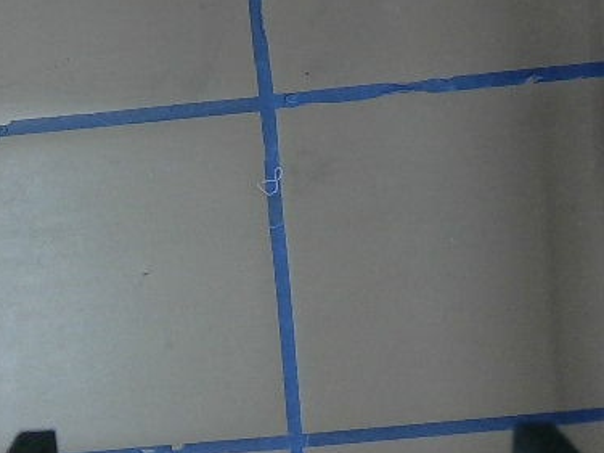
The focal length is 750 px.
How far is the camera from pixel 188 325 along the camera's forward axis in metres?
0.523

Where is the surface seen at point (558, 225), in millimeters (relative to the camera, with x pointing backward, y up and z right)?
(-532, 1, 174)

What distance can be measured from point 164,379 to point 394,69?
0.267m

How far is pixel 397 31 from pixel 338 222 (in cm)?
13.5

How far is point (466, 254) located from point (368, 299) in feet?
0.242

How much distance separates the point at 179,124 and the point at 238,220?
78 mm

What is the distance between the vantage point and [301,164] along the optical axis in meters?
0.510

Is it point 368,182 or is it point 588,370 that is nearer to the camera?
point 368,182

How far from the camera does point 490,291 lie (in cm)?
53.6

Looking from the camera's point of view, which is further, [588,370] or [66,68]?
[588,370]

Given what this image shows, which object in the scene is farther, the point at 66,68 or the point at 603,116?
the point at 603,116

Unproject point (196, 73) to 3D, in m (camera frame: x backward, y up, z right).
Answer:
(-0.493, 0.103, -0.070)

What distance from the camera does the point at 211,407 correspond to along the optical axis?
53.4cm

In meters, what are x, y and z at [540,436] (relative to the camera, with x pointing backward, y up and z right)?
(-0.144, -0.038, 0.043)

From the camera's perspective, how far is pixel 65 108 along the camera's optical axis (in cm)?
49.0

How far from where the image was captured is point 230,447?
0.540m

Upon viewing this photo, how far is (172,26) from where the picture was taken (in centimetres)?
48.6

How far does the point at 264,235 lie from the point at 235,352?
3.37 inches

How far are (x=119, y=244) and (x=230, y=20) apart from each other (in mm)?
171

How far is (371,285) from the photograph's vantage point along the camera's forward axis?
0.528 m

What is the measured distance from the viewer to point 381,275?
0.528 metres
